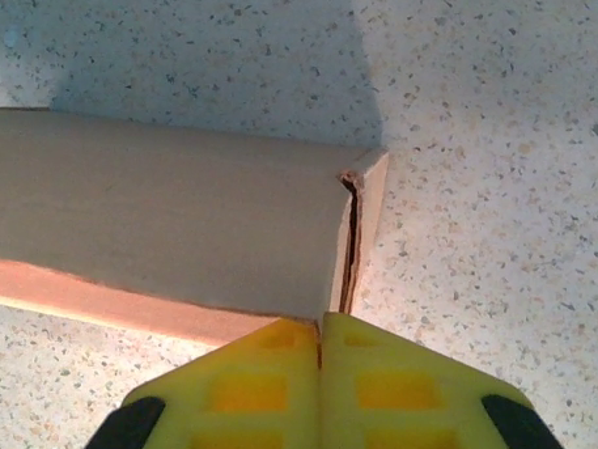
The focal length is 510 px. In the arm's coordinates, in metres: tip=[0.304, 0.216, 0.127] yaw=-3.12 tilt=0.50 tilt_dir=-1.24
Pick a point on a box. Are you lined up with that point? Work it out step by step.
Box: pixel (128, 211)
Going straight down, the gripper lands at: (365, 245)
Error right in the picture: about -0.046 m
Error up in the picture: about 0.022 m
Picture right, in the arm's axes = (cos(yaw), sin(yaw)) = (cos(-3.12), sin(-3.12)) = (-1.000, -0.022)
Picture up, in the arm's axes = (-sin(yaw), cos(yaw)) = (0.022, -1.000)
Move = error right * picture right + error up * picture up = -0.046 * (-1.000, -0.022) + 0.022 * (0.022, -1.000) = (0.046, -0.021) m
Goal = tip + move = (0.304, 0.216) + (0.046, -0.021) = (0.350, 0.195) m
Distance to move = sqrt(0.046^2 + (-0.021)^2) = 0.051 m
Lined up (within 0.02 m)? 0.051 >= 0.02, so no
